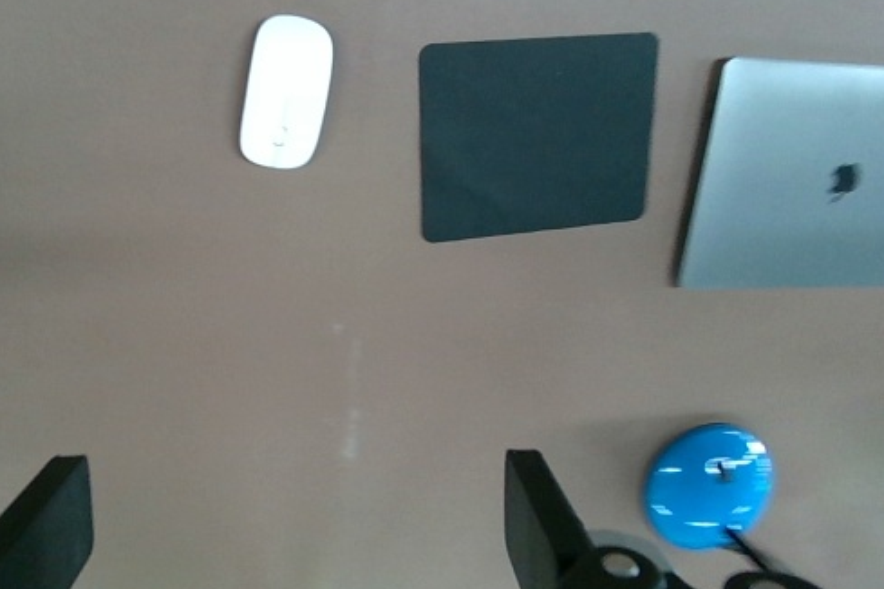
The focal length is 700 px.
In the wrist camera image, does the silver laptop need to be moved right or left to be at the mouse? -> left
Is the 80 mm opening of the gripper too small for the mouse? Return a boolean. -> false
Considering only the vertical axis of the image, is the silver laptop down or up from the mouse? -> down
